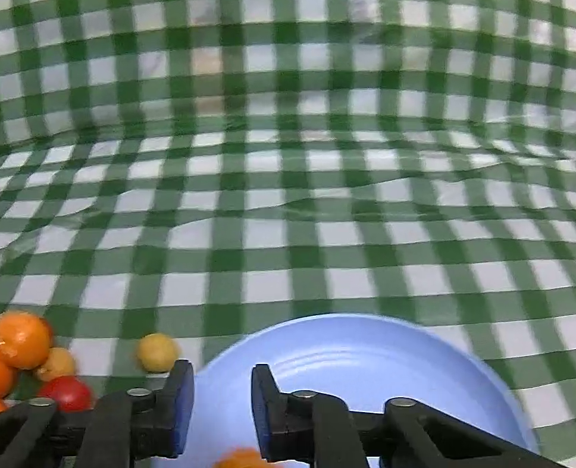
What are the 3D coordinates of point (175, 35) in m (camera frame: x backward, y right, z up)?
(-0.469, -0.123, 0.233)

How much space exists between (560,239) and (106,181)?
0.473m

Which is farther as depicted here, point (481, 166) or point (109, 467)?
point (481, 166)

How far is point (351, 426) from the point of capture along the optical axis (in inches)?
3.28

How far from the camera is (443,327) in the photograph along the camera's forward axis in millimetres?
305

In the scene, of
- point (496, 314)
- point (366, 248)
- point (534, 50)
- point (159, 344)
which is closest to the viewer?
point (159, 344)

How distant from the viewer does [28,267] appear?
0.333 meters

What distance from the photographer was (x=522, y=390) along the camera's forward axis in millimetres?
264

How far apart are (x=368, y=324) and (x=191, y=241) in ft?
0.550

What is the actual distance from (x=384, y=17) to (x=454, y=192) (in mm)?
224

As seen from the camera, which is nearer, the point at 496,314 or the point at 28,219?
the point at 496,314

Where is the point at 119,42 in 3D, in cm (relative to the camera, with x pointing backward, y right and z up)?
(-46.3, -19.0, 23.0)

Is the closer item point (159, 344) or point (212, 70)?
point (159, 344)

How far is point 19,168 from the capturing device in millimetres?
472

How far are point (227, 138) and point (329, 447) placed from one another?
1.510 ft

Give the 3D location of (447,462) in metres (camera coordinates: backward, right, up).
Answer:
(-0.065, 0.029, -0.038)

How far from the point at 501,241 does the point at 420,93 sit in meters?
0.237

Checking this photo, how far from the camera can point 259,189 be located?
0.435 m

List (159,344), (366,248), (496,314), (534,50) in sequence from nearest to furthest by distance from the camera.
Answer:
(159,344)
(496,314)
(366,248)
(534,50)

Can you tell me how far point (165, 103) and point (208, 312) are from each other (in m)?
0.300

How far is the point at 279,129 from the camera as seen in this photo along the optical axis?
525 mm

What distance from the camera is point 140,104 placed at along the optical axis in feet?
1.640

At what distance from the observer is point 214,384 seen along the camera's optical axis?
0.240 m
